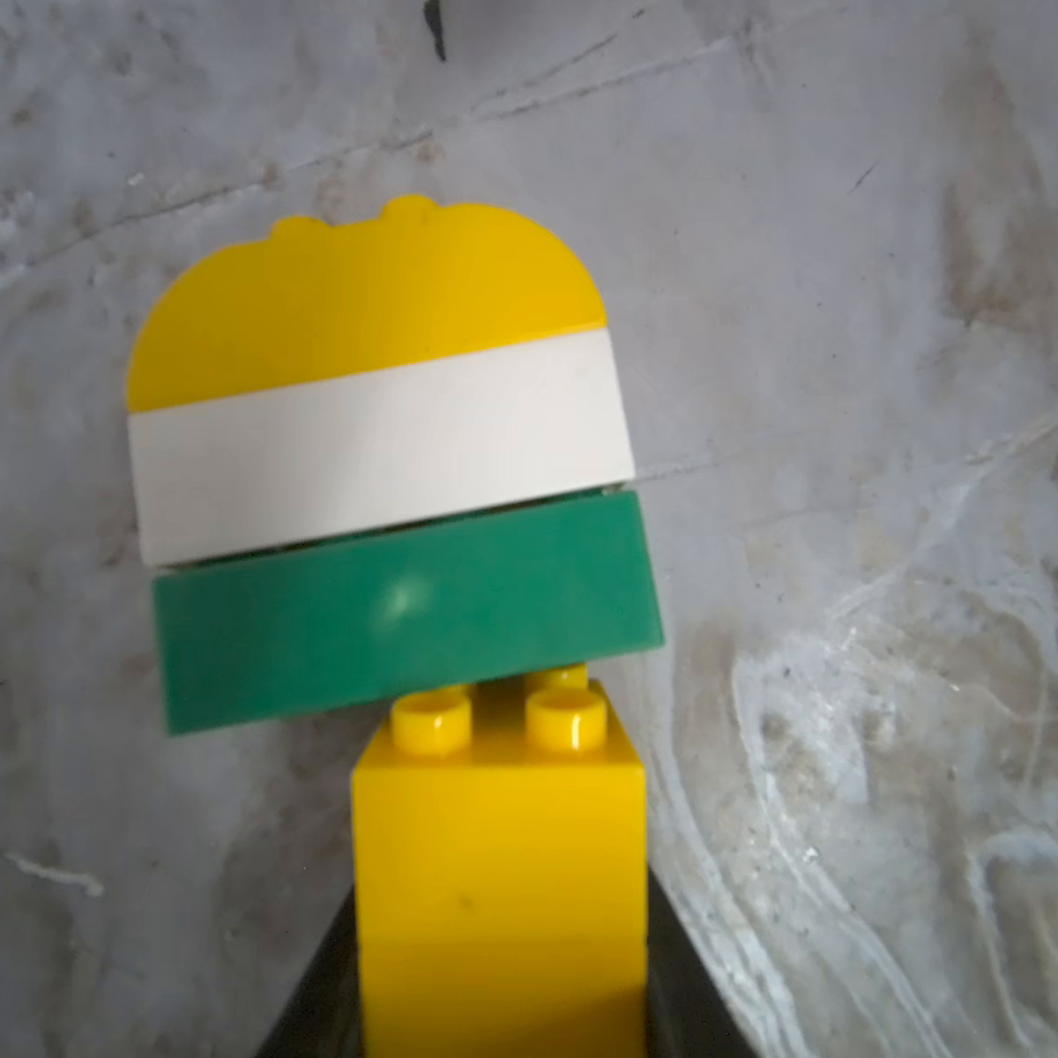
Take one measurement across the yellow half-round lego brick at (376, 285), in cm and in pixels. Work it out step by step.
Physical size: about 5.7 cm
Edge pixels: (142, 328), (569, 251)
Size in the image = sqrt((569 - 142)^2 + (328 - 251)^2) = 434 px
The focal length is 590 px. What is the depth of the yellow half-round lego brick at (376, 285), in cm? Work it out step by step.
Distance from the camera = focal length * physical size / size in the image = 590 * 5.7 / 434 = 7.7 cm
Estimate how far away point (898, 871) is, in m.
0.10
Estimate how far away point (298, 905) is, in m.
0.10
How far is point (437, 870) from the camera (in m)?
0.07
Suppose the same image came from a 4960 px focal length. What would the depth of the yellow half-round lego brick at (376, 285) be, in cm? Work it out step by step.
Distance from the camera = focal length * physical size / size in the image = 4960 * 5.7 / 434 = 65.1 cm
